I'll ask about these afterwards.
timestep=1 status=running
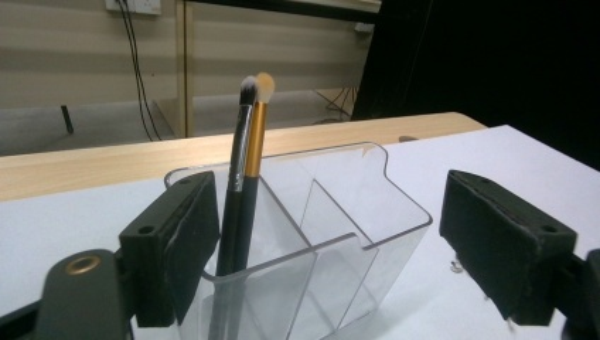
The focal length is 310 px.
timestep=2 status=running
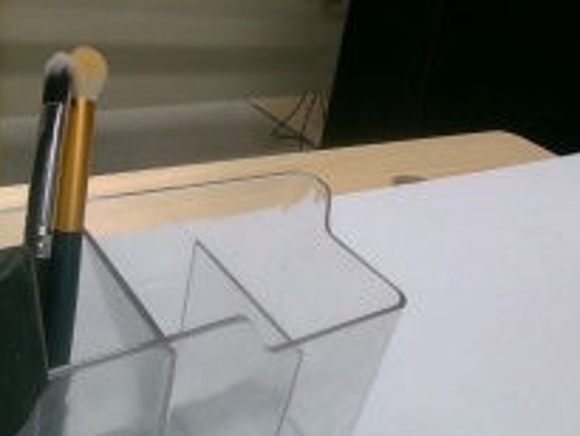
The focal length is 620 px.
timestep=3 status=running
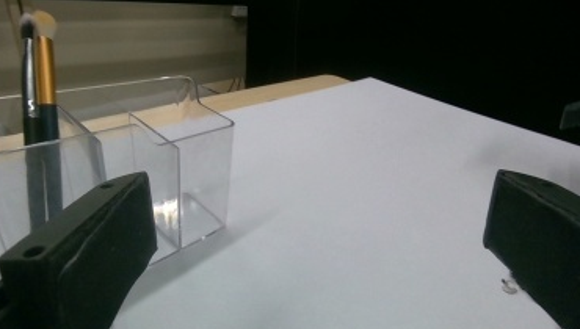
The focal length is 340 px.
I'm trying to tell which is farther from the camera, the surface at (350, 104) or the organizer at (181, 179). The surface at (350, 104), by depth.
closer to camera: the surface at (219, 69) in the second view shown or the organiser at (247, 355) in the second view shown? Pretty sure it's the organiser at (247, 355) in the second view shown.
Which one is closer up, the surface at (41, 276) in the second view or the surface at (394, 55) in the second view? The surface at (41, 276) in the second view sits closer.
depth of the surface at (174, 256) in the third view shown Maybe 22.8 cm.
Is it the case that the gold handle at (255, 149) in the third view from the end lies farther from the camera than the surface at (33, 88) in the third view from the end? no
